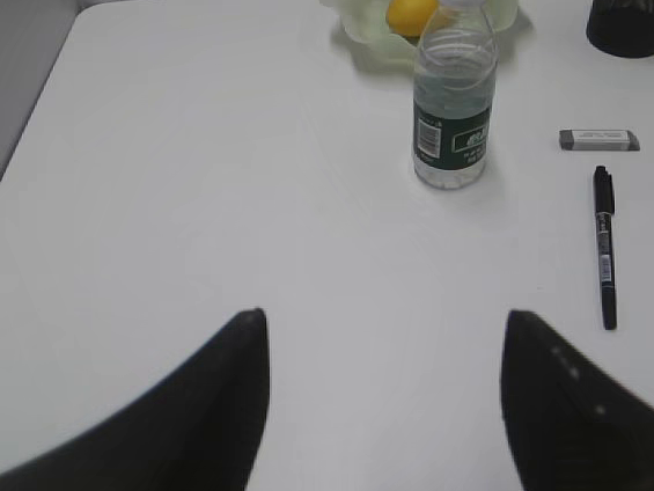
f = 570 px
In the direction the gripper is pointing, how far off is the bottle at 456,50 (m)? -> approx. 0.278 m
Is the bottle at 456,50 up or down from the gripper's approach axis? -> up
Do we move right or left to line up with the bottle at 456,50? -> right
